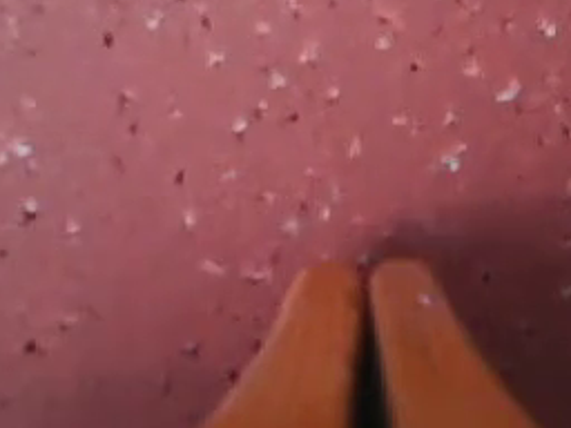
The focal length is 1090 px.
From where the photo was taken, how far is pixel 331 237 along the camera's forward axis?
132 mm

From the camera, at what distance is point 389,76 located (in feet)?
0.432

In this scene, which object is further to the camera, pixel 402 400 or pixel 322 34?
pixel 322 34

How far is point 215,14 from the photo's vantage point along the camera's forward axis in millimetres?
130

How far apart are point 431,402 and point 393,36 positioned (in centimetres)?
5.6

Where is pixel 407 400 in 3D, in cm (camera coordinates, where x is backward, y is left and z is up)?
(-8.9, -1.0, -1.4)

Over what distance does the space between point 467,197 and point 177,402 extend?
41mm

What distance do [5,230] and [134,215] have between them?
14 millimetres

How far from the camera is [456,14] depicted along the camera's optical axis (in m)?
0.132

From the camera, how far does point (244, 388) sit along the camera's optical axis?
3.66 inches

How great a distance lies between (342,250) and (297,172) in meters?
0.011

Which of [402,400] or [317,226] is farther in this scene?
[317,226]

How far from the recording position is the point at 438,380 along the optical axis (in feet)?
0.301

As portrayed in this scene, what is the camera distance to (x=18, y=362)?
130 mm

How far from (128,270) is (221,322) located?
12 mm

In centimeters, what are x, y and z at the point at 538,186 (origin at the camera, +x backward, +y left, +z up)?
(-13.4, -3.1, 0.3)

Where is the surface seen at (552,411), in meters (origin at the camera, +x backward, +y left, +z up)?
(-0.135, -0.032, -0.023)

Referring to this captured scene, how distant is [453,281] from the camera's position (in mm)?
133

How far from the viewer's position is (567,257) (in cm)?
13.4
